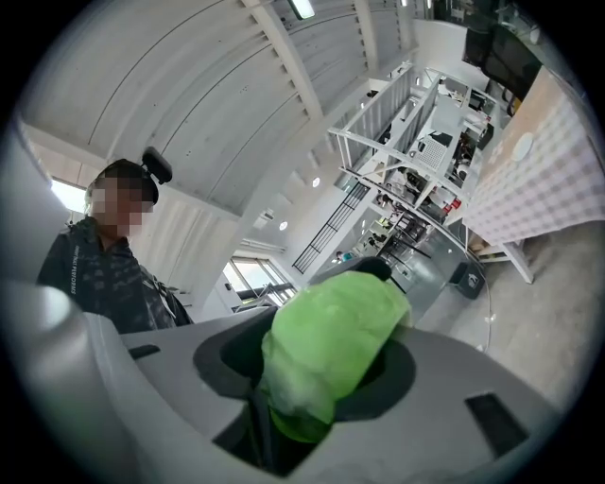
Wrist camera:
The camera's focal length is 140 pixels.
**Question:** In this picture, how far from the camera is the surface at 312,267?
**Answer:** about 695.5 cm

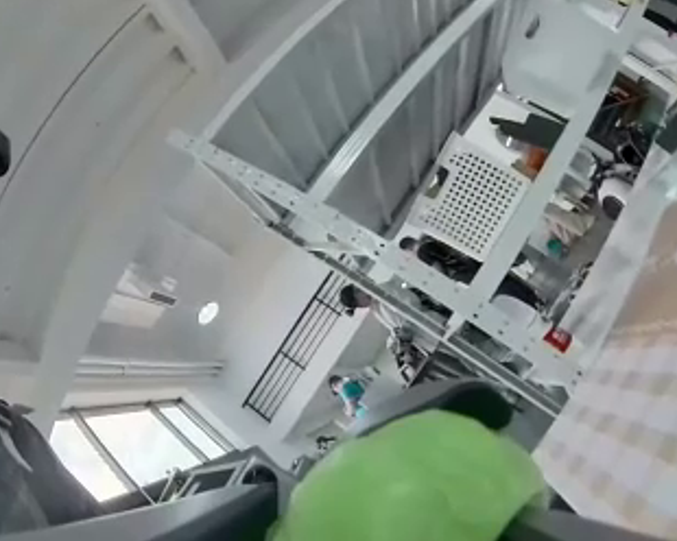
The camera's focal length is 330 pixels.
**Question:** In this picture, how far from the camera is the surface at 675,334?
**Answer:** about 29.9 cm

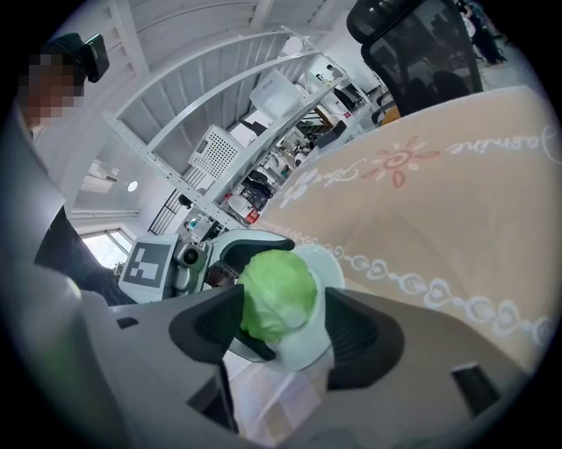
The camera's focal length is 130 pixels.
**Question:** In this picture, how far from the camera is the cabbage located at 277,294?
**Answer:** about 10.4 cm

